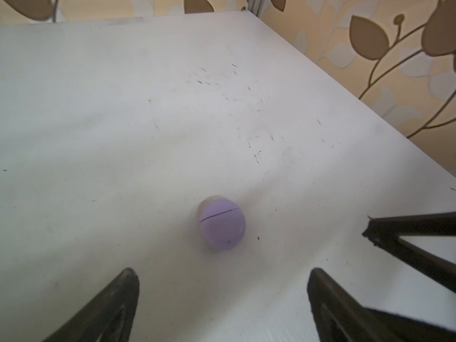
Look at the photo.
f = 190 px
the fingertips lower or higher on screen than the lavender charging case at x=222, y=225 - lower
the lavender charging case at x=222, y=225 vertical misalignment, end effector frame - 4.4 cm down
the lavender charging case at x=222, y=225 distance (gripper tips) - 9.7 cm
